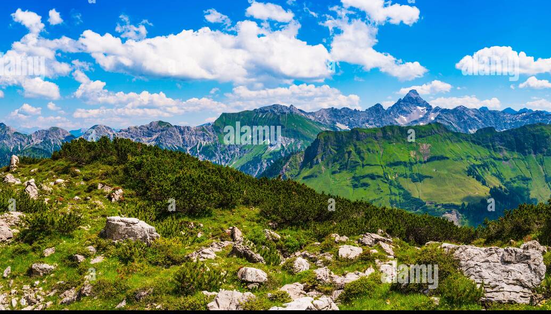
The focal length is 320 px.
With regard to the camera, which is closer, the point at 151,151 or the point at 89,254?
the point at 89,254

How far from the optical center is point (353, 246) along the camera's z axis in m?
28.4

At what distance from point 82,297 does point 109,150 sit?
32.2 m

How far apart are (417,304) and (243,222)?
20527 millimetres

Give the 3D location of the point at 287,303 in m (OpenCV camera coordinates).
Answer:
(0.55, 7.26, 15.99)

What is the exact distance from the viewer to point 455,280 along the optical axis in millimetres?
17627

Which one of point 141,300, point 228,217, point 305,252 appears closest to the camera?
point 141,300

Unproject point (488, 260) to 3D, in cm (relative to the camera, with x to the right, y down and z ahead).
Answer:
(1243, 607, 1981)

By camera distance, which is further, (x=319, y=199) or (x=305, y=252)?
(x=319, y=199)

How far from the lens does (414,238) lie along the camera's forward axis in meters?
36.3

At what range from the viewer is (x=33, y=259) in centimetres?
2075

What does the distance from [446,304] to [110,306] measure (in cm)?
1721

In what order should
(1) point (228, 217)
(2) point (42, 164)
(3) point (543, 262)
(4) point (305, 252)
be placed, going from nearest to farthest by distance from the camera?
(3) point (543, 262) < (4) point (305, 252) < (1) point (228, 217) < (2) point (42, 164)

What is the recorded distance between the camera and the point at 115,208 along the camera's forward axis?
31.7m

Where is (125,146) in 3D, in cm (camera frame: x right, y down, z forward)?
(-2257, -157, 4696)

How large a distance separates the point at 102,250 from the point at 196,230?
893 centimetres

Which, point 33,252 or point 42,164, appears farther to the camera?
point 42,164

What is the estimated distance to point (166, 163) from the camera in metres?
42.4

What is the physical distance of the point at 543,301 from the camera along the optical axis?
16184mm

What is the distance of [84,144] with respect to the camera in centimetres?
4588

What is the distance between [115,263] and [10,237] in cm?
932

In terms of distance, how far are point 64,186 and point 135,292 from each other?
23799mm

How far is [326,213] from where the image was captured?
123 ft
